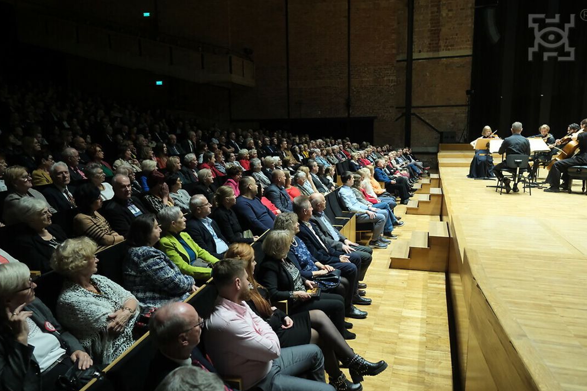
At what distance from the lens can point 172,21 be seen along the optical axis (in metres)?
13.9

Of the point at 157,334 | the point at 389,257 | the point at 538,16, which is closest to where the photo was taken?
the point at 157,334

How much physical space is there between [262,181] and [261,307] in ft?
12.9

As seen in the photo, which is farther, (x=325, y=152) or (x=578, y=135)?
(x=325, y=152)

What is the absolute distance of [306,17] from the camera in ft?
44.3

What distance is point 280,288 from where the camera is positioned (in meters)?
2.65

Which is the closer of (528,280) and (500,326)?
(500,326)

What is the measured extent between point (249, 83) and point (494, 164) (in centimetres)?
817

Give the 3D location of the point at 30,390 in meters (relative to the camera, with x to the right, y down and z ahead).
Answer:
(-0.93, 0.69, 1.42)

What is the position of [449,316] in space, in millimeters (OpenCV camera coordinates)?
(1350, 1048, 3477)

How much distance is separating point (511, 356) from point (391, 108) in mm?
12824

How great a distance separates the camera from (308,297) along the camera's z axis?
8.64 ft

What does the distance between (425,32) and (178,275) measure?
13.0 meters

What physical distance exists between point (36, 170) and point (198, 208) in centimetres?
219

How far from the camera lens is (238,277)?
6.18ft

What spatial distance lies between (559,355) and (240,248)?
1.55 meters

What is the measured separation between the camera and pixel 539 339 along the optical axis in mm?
1561

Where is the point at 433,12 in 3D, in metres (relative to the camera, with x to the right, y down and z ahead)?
(4.40, -5.78, 12.78)

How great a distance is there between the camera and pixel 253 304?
222 cm

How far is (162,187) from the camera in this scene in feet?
12.1

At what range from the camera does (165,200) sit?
3723 millimetres

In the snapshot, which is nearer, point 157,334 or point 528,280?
point 157,334

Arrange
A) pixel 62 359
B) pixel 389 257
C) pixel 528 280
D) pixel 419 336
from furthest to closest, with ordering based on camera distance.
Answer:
pixel 389 257
pixel 419 336
pixel 528 280
pixel 62 359
